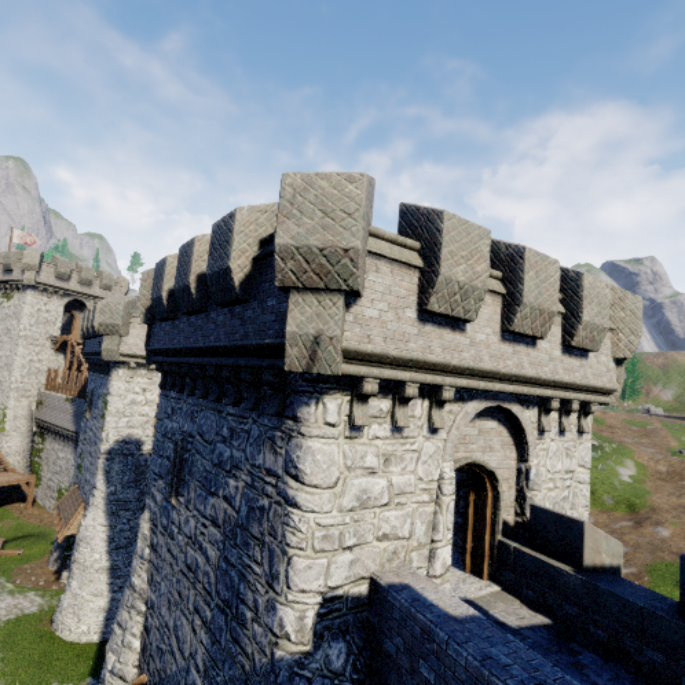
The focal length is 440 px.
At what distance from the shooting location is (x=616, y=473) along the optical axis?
4555 centimetres

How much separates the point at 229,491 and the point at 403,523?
3.75 m

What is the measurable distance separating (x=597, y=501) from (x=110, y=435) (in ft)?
136

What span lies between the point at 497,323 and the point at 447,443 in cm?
276

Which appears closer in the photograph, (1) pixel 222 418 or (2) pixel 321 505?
(2) pixel 321 505

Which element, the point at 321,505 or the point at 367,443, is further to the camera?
the point at 367,443

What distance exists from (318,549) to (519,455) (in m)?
6.14

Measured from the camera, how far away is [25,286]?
41.3 m

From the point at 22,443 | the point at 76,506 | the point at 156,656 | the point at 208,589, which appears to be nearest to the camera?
the point at 208,589

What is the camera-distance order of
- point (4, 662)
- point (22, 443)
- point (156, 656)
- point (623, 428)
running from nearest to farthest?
1. point (156, 656)
2. point (4, 662)
3. point (22, 443)
4. point (623, 428)

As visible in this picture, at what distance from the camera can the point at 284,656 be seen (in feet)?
23.4

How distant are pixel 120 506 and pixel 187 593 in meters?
15.1

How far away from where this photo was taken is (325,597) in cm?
736

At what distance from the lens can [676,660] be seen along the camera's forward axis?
23.5ft

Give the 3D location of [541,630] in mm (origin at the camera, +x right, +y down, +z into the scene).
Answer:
(3771, 5475, 8557)

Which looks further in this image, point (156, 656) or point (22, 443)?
point (22, 443)

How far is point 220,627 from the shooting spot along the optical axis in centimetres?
892

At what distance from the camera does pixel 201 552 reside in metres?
10.2

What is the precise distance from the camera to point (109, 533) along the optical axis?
22644 mm

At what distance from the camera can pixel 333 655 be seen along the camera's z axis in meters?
7.16

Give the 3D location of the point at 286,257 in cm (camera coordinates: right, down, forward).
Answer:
(-88, -133, 684)

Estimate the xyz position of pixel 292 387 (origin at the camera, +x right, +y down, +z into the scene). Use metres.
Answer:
(-0.91, 0.80, 7.88)

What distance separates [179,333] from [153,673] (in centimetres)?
921
